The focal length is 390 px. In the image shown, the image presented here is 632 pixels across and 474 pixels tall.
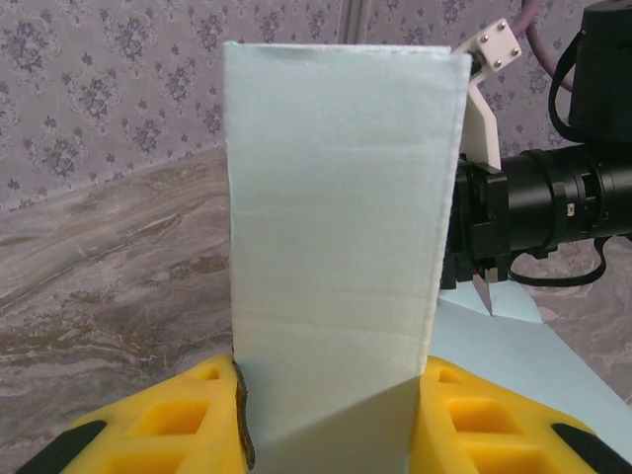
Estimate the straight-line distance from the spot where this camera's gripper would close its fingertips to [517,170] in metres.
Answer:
0.179

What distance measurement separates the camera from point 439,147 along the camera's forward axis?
63 millimetres

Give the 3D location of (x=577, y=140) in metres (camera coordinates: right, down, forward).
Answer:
(0.146, -0.055, 0.218)

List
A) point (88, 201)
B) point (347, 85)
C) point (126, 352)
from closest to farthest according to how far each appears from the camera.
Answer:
point (347, 85), point (126, 352), point (88, 201)

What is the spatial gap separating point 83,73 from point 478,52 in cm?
46.1

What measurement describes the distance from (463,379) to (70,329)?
356mm

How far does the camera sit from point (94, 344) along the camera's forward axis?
0.324 meters

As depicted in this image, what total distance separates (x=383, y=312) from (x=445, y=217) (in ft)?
0.067

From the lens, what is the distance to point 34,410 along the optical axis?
0.907 ft

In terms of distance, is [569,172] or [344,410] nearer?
[344,410]

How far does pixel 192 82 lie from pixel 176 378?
579 millimetres

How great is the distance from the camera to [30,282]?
1.201 feet

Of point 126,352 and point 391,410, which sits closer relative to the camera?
point 391,410

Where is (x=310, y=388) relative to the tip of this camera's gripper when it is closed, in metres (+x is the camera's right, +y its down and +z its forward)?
(-0.003, -0.005, -0.015)

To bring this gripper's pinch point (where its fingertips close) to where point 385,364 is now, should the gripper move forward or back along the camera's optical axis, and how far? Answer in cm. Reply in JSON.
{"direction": "back", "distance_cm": 1.8}

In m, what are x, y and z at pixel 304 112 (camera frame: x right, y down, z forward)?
(-0.003, -0.020, 0.063)

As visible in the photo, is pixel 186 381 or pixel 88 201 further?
pixel 88 201

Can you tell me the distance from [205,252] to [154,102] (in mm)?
258

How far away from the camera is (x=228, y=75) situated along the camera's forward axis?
62 millimetres

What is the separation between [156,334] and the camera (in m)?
0.339

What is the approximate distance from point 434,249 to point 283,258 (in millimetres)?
27

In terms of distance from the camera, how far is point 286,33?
661mm

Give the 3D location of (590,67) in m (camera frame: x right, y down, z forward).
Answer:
(0.134, -0.085, 0.190)

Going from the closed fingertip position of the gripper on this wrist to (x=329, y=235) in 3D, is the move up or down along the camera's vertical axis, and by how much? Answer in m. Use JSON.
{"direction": "up", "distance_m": 0.035}

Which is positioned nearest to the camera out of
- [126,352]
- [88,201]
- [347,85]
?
[347,85]

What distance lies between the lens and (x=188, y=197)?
50.9 cm

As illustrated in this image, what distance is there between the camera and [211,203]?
0.503 meters
